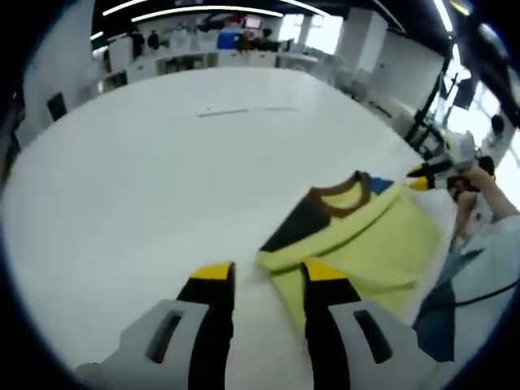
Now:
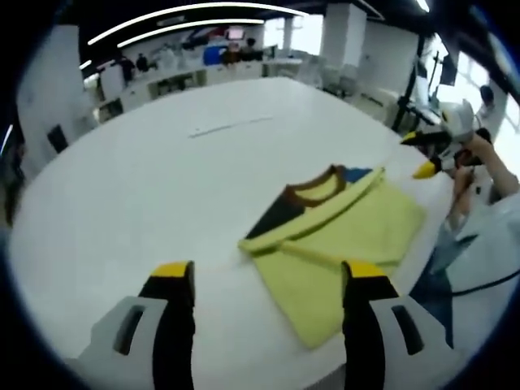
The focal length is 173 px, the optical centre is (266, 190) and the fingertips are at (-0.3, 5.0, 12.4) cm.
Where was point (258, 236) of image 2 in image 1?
[282, 248]
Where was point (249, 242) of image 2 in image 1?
[270, 255]
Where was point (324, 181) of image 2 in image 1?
[349, 188]
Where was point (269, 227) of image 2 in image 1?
[293, 238]
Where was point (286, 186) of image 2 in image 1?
[311, 188]
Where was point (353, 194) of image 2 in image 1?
[378, 208]
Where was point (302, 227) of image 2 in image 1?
[329, 242]
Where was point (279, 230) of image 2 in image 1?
[304, 242]
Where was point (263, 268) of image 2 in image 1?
[284, 288]
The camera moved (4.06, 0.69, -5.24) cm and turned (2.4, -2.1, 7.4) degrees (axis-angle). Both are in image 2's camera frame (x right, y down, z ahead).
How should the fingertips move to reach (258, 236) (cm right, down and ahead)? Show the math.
In image 1: (282, 248)
Lens distortion: small
Corrected for the turn = (282, 248) rotated by (-2.4, 2.1, -7.4) degrees = (297, 253)
Disparity in x = 297 - 258 = 39 px
Pixels from centre = 297 - 266 = 31 px
Depth = (focal length · move right - pixels from centre · move ahead) / disparity = (173 · 4.06 - 31 · (-5.24)) / 39 = (702.38 - (-162.44)) / 39 = 864.82 / 39 = 22.2 cm
Right of the camera ≈ -1.0 cm
Down from the camera ≈ 6.1 cm
From the fingertips = (right, down, depth) - fingertips = (-1.0, 6.1, 22.2) - (-0.3, 5.0, 12.4) = (-0.7, 1.1, 9.8) cm
Would closing now pinch that exact spot? no
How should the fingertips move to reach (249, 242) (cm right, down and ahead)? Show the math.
In image 1: (270, 255)
Lens distortion: small
Corrected for the turn = (270, 255) rotated by (-2.4, 2.1, -7.4) degrees = (285, 262)
Disparity in x = 285 - 249 = 36 px
Pixels from centre = 285 - 266 = 19 px
Depth = (focal length · move right - pixels from centre · move ahead) / disparity = (173 · 4.06 - 19 · (-5.24)) / 36 = (702.38 - (-99.56)) / 36 = 801.94 / 36 = 22.3 cm
Right of the camera ≈ -2.3 cm
Down from the camera ≈ 6.9 cm
From the fingertips = (right, down, depth) - fingertips = (-2.3, 6.9, 22.3) - (-0.3, 5.0, 12.4) = (-2.0, 1.9, 9.9) cm
Would closing now pinch that exact spot? no
